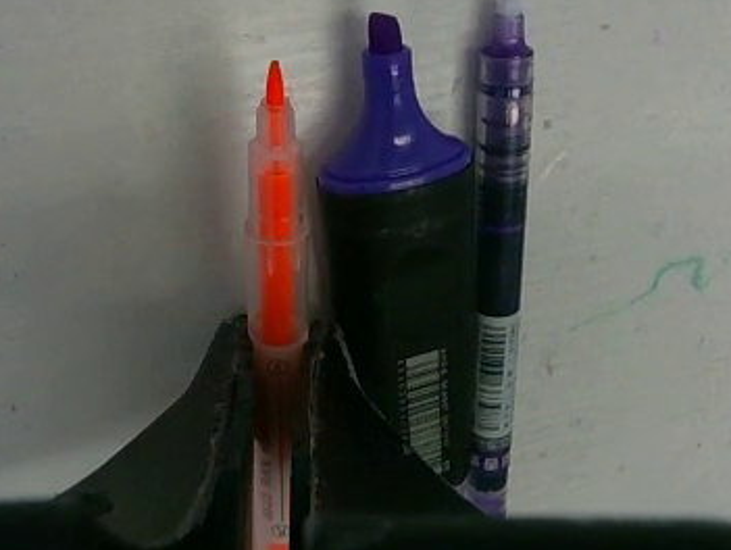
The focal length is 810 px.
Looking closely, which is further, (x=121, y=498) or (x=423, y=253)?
(x=423, y=253)

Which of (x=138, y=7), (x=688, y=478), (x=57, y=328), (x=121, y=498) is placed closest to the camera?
(x=121, y=498)

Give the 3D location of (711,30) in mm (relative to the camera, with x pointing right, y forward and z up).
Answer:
(68, 158, 49)

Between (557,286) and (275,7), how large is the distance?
0.085 m

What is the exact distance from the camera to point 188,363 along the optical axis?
0.153 m

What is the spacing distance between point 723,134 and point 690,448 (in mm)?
86

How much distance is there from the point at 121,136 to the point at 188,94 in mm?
13

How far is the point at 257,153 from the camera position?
132 millimetres

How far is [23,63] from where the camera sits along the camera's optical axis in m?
0.119

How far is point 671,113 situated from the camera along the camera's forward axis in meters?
0.164

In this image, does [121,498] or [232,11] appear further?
[232,11]

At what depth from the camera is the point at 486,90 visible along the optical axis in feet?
0.468

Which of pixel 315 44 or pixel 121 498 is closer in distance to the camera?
pixel 121 498

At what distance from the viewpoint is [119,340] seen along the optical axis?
0.480 ft

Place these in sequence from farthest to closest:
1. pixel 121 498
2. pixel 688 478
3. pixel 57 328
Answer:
pixel 688 478
pixel 57 328
pixel 121 498

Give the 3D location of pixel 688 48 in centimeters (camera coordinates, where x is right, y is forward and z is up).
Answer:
(6.4, 15.8, 4.5)

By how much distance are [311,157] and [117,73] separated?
0.117ft

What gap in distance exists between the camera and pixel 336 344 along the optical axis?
0.434 ft

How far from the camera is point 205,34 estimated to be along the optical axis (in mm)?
126

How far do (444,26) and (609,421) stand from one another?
0.108 m

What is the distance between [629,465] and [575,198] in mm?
80

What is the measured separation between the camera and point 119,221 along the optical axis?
0.136 m

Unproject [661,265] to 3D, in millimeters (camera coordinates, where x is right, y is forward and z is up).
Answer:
(66, 182, 2)
